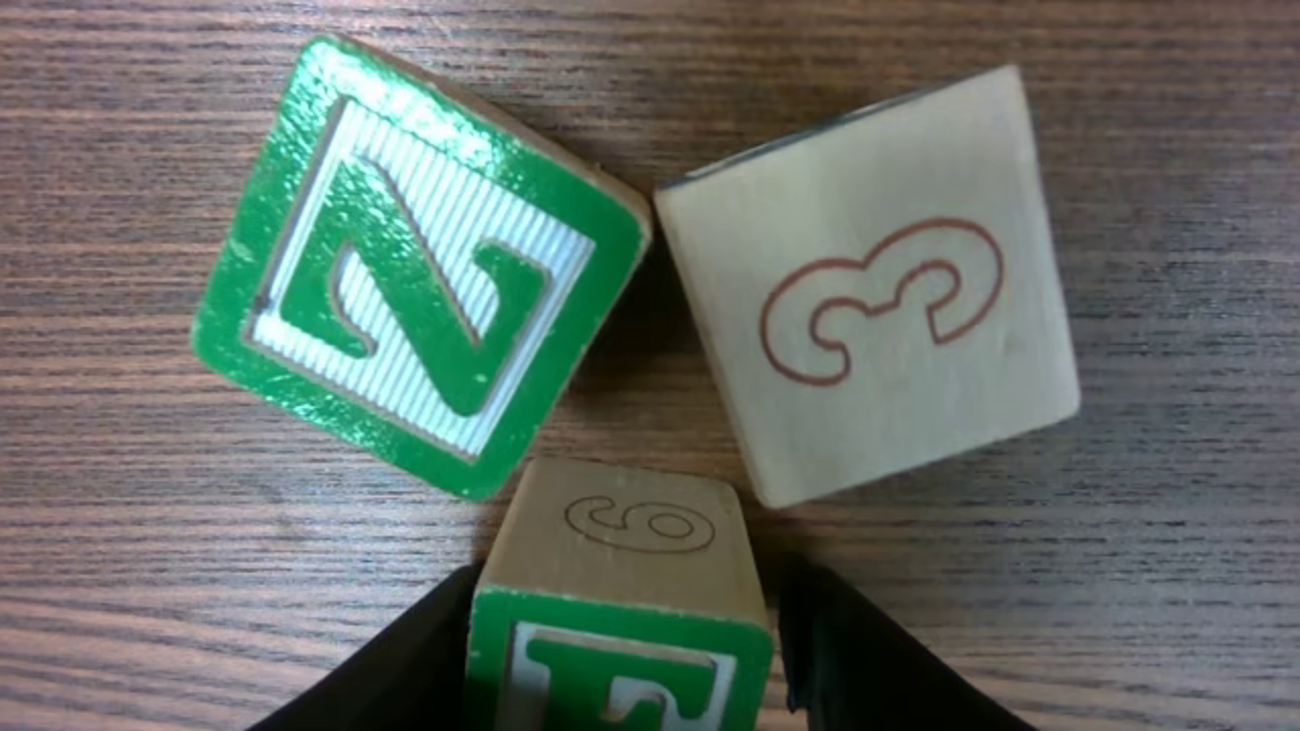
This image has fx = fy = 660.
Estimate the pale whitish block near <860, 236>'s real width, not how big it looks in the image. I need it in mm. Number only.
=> 29
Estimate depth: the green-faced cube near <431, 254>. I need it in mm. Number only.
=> 53
